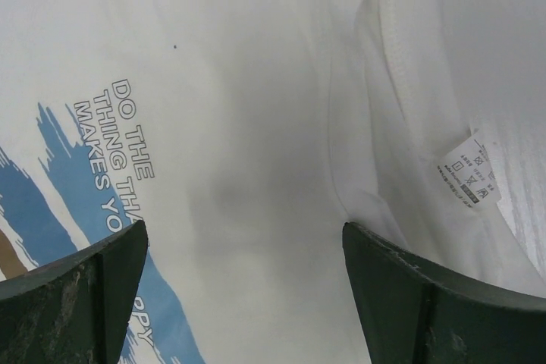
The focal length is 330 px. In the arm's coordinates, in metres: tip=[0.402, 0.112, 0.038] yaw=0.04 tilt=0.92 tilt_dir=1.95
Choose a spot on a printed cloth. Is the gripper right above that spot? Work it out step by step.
Printed cloth: pixel (84, 190)
Going straight down, the gripper lands at: (261, 223)
Error right in the picture ≈ -0.124 m
Error up in the picture ≈ 0.014 m
Picture right, in the arm's axes = (cos(yaw), sin(yaw)) = (cos(0.04), sin(0.04)) = (0.999, 0.040)
Picture up, in the arm's axes = (-sin(yaw), cos(yaw)) = (-0.040, 0.999)
Move = error right * picture right + error up * picture up = -0.124 * (0.999, 0.040) + 0.014 * (-0.040, 0.999) = (-0.124, 0.009) m
New position = tip + move = (0.402, 0.112) + (-0.124, 0.009) = (0.278, 0.121) m
Distance to move = sqrt((-0.124)^2 + 0.009^2) = 0.124 m
Lined up (within 0.02 m)? 0.124 >= 0.02, so no
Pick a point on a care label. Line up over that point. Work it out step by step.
Care label: pixel (470, 173)
Going straight down, the gripper lands at: (261, 223)
Error right in the picture ≈ 0.091 m
Error up in the picture ≈ 0.026 m
Picture right, in the arm's axes = (cos(yaw), sin(yaw)) = (cos(0.04), sin(0.04)) = (0.999, 0.040)
Picture up, in the arm's axes = (-sin(yaw), cos(yaw)) = (-0.040, 0.999)
Move = error right * picture right + error up * picture up = 0.091 * (0.999, 0.040) + 0.026 * (-0.040, 0.999) = (0.090, 0.030) m
New position = tip + move = (0.402, 0.112) + (0.090, 0.030) = (0.492, 0.142) m
Distance to move = sqrt(0.090^2 + 0.030^2) = 0.095 m
Lined up already (within 0.02 m)? 0.095 >= 0.02, so no
